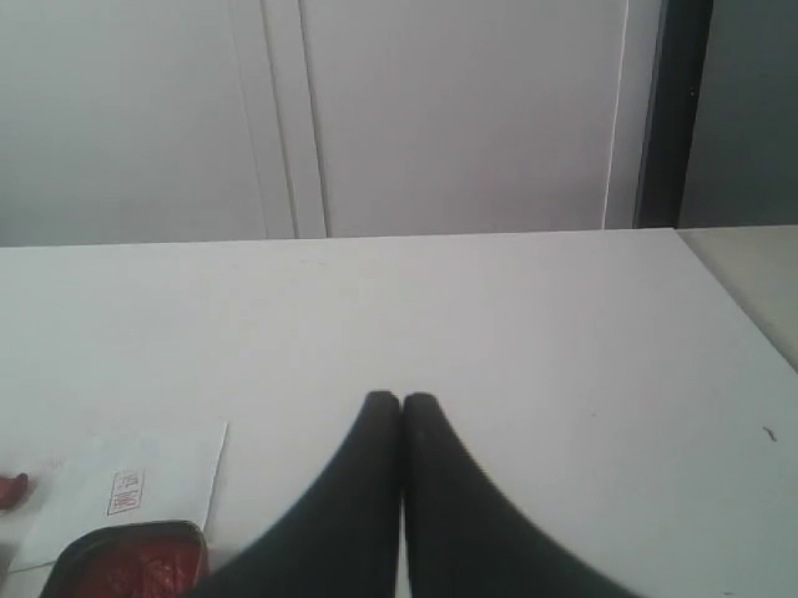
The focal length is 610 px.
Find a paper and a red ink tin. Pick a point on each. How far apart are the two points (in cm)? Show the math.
Paper: at (131, 490), depth ~ 41.9 cm
Red ink tin: at (126, 562), depth ~ 36.1 cm
Gap across the image ~ 3.1 cm
Depth gap = 41.9 - 36.1 = 5.8 cm
Distance = sqrt(gap across the image**2 + depth gap**2) = sqrt(3.1**2 + 5.8**2) = 6.6 cm
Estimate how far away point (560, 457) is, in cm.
41.5
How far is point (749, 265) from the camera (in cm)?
63.3
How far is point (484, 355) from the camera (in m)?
0.521
